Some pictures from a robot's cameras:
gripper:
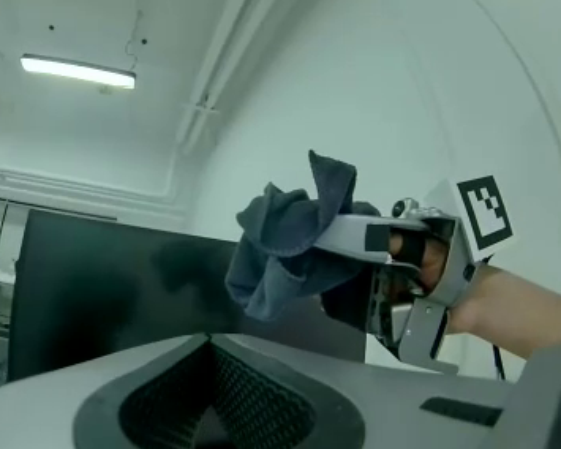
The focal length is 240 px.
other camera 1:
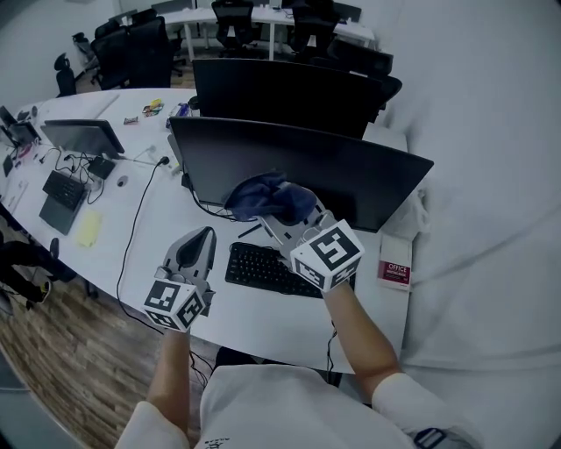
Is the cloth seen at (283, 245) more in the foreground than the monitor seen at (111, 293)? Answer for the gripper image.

yep

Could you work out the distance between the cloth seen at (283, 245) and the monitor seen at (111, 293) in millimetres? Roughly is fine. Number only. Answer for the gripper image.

214

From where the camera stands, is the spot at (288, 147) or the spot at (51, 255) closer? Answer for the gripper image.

spot at (51, 255)

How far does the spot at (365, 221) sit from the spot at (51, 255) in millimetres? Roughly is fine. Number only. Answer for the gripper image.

315

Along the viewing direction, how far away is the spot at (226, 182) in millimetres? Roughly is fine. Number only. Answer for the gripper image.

2320

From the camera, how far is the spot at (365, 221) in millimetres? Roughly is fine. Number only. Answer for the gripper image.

178

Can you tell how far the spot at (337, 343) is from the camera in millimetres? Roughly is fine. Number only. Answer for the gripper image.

440

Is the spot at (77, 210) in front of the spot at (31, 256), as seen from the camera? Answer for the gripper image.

nope

